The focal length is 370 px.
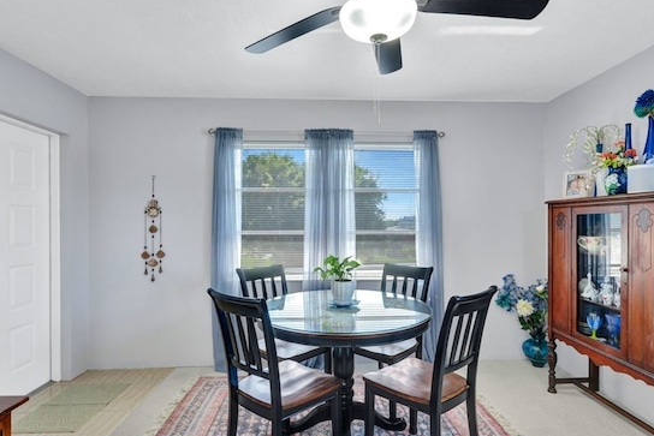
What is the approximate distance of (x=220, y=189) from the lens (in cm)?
346

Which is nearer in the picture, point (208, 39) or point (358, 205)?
point (208, 39)

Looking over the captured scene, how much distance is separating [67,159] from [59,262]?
90 centimetres

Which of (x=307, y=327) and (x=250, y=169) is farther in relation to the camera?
(x=250, y=169)

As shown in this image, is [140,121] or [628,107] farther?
[140,121]

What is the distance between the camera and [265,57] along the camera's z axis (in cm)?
270

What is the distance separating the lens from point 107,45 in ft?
8.38

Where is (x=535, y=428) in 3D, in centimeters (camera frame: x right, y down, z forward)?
(140, 141, 241)

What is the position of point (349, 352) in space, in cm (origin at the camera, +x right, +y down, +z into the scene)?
(13, 80, 218)

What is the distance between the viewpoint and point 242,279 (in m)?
2.89

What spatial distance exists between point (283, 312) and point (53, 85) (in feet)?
8.78

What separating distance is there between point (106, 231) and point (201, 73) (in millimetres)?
1729

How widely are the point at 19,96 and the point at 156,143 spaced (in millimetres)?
1021

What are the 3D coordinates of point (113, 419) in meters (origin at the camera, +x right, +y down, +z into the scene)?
(-1.49, 1.42, 2.61)

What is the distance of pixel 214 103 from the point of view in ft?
11.8

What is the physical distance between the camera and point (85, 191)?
3509 millimetres

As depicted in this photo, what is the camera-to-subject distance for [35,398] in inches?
117

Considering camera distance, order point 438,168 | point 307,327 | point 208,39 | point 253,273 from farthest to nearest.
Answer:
point 438,168
point 253,273
point 208,39
point 307,327

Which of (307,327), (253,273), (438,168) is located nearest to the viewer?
(307,327)

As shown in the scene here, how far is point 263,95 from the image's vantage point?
350cm

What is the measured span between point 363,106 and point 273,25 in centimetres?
150

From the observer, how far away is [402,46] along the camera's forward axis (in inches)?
98.9

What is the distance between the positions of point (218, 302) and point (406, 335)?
100cm
